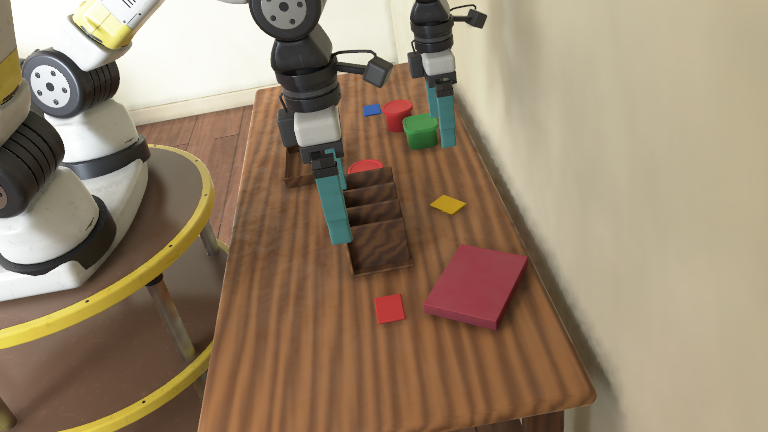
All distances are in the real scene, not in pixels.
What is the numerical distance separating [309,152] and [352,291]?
424 millimetres

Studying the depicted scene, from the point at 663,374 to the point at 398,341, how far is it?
392mm

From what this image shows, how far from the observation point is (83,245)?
91.3cm

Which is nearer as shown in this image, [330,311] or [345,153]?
[330,311]

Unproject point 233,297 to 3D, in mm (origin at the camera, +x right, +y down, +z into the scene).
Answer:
(-263, 142, 1083)

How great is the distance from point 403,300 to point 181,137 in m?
2.810

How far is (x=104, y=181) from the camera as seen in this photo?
1.090 m

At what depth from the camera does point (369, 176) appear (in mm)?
1188

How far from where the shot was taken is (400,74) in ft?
5.917

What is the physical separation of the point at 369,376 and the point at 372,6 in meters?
2.975

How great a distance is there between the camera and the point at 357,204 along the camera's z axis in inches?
45.29

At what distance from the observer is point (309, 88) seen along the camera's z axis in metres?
0.659

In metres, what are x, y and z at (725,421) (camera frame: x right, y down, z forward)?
(0.301, 0.181, 0.547)

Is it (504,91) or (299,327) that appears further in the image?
(504,91)

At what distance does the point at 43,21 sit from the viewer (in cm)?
336.7

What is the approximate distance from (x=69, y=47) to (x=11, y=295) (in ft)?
1.371

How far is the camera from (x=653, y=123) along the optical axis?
0.579 metres

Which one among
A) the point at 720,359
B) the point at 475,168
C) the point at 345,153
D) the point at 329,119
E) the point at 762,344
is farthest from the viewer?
the point at 345,153

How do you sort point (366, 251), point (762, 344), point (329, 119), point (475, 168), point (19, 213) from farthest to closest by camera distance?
point (475, 168) → point (366, 251) → point (19, 213) → point (329, 119) → point (762, 344)

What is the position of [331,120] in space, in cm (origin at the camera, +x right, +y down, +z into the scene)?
(-5.6, -10.1, 65.7)

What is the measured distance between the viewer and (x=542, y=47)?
87.2cm

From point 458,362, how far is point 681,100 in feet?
1.638
